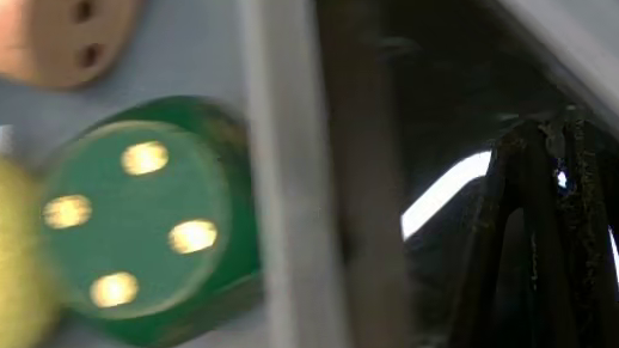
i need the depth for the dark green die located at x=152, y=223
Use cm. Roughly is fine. The dark green die located at x=152, y=223 sits about 19 cm away.
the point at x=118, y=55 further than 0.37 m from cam no
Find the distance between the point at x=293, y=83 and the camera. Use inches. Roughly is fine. About 8 in from the camera.
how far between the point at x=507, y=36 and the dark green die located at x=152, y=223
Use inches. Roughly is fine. That's roughly 4 in.
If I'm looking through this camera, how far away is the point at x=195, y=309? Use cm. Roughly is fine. Somewhere near 19 cm.
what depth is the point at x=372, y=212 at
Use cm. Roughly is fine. Approximately 23 cm.
